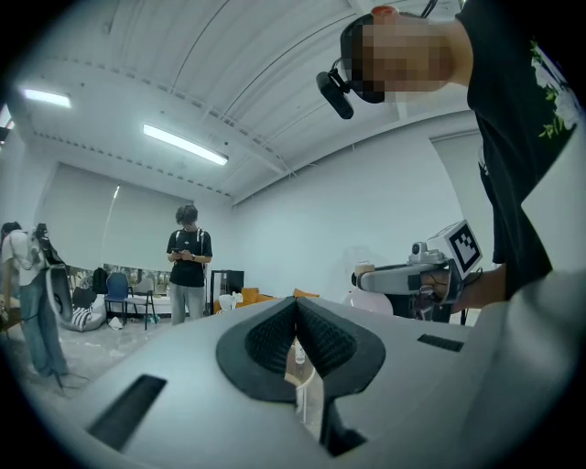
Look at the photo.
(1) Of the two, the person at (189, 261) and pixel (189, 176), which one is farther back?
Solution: Pixel (189, 176)
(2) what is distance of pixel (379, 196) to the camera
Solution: About 1.51 meters
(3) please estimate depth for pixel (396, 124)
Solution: About 1.25 meters
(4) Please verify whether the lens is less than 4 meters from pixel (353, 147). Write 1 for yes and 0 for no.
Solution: 1
